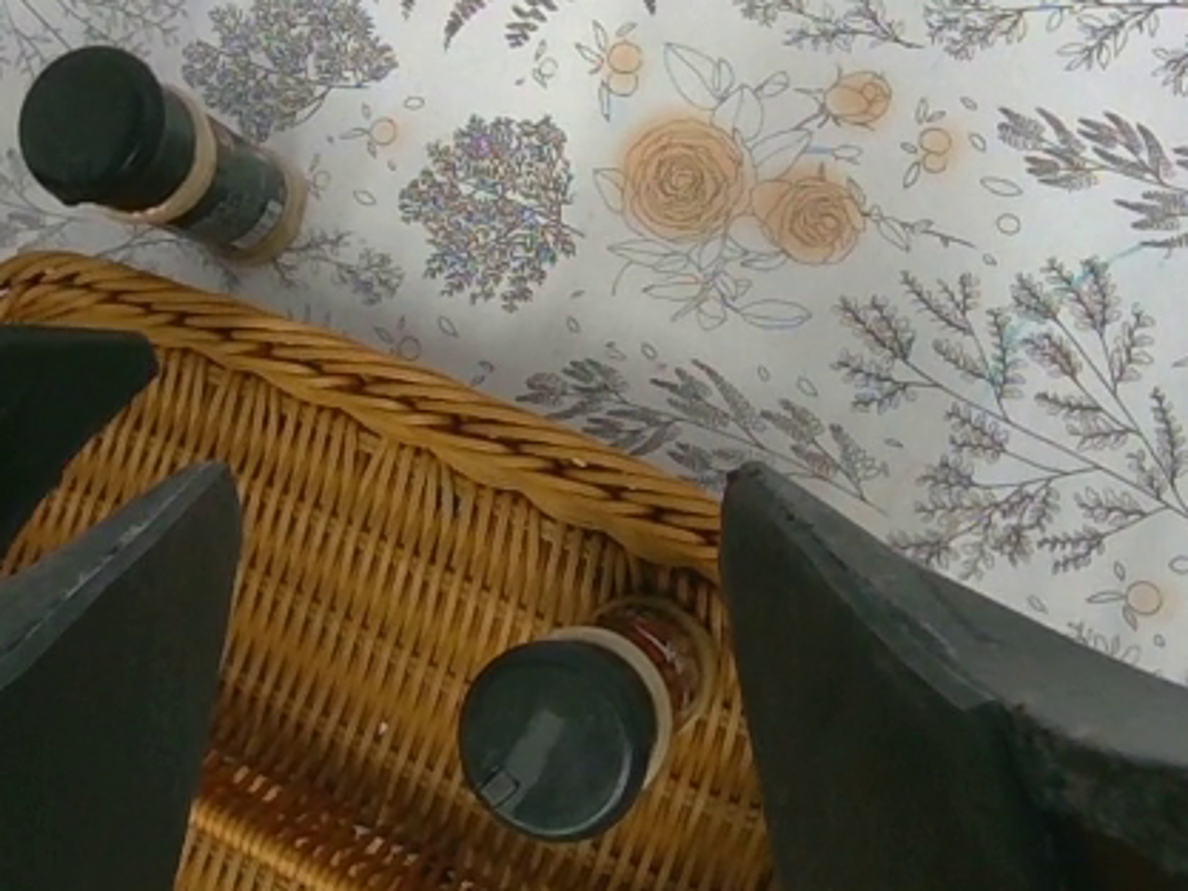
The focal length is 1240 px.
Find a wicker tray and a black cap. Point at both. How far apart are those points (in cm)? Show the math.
Wicker tray: pixel (454, 528), depth ≈ 37.4 cm
Black cap: pixel (554, 715), depth ≈ 25.4 cm
Gap in the image plane ≈ 3.0 cm
Depth gap = 37.4 - 25.4 = 12.0 cm
Total distance = sqrt(gap in the image plane^2 + depth gap^2) = sqrt(3.0^2 + 12.0^2) = 12.4 cm
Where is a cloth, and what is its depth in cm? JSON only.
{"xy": [950, 75], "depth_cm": 36.7}
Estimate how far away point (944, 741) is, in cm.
7.5
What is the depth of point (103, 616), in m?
0.099
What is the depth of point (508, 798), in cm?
25.5
